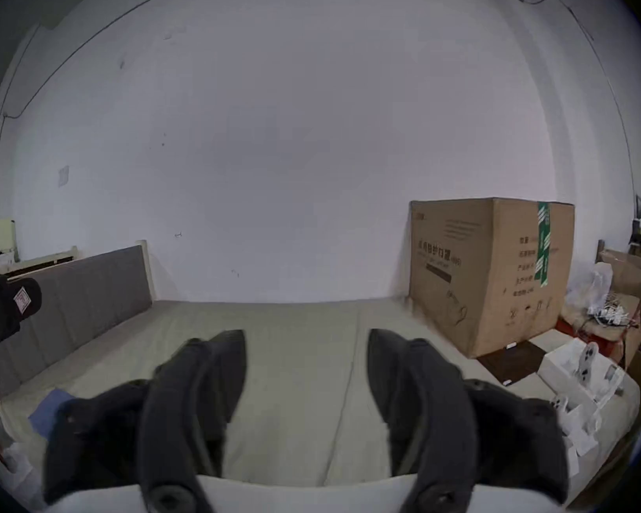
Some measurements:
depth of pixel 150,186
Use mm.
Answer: Around 1007 mm.
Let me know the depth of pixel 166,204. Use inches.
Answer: It's 41 in away.
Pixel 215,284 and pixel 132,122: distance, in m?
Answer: It comes to 1.22 m.
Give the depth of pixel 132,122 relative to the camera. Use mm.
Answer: Approximately 906 mm.
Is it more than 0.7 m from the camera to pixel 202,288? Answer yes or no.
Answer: Yes.
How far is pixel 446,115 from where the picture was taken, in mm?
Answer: Maybe 952 mm.
